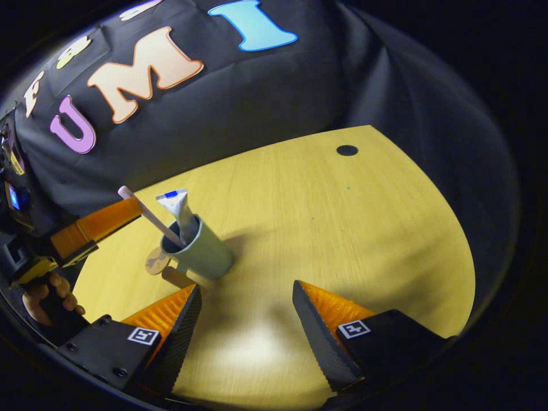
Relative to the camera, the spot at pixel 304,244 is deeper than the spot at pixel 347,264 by 4.6cm.
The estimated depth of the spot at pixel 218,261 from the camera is 24.6cm.
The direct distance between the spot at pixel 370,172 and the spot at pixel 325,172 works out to 9.7cm.
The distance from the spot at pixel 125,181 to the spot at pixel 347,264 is 87.7cm.
